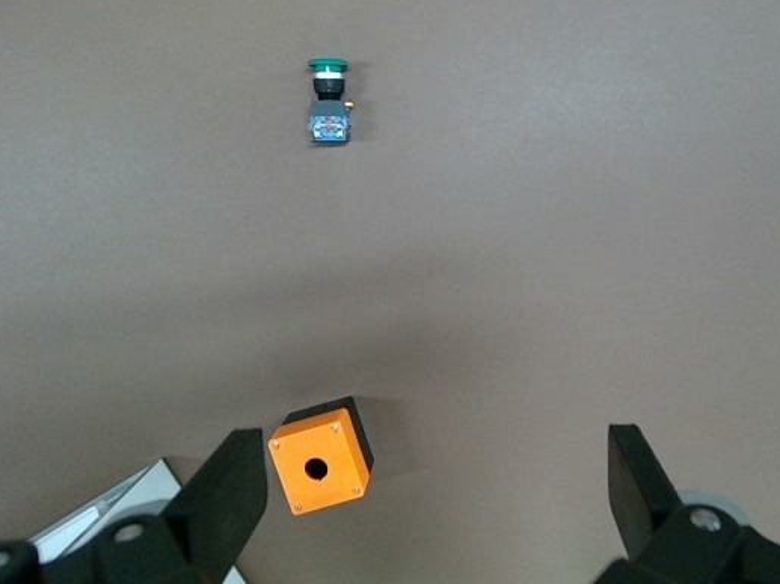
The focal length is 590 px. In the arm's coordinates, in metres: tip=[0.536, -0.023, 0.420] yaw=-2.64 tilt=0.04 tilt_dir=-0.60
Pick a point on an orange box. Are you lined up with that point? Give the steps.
Orange box: at (319, 448)
Going straight down, the gripper lands at: (468, 248)
Error right in the picture: about -0.140 m
Error up in the picture: about -0.178 m
Picture right, in the arm's axes = (cos(yaw), sin(yaw)) = (cos(-2.64), sin(-2.64)) = (-0.877, -0.481)
Picture up, in the arm's axes = (-sin(yaw), cos(yaw)) = (0.481, -0.877)
Move = error right * picture right + error up * picture up = -0.140 * (-0.877, -0.481) + (-0.178) * (0.481, -0.877) = (0.037, 0.223) m
Target = tip + move = (0.536, -0.023) + (0.037, 0.223) = (0.573, 0.200) m
Distance to move = sqrt(0.037^2 + 0.223^2) = 0.226 m
Lined up (within 0.02 m)? 0.226 >= 0.02, so no
